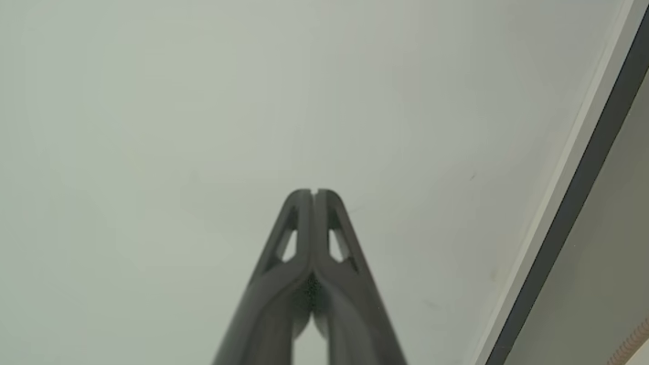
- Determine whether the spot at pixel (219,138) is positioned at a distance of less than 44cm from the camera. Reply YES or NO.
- NO
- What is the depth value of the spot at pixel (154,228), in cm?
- Looks like 69.8cm.
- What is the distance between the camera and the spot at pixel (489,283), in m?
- Somewhere near 0.815m.
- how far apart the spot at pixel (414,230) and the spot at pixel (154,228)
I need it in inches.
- roughly 16.3in
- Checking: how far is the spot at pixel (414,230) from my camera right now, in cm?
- Close to 73.4cm.
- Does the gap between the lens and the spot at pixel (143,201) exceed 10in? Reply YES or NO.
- YES
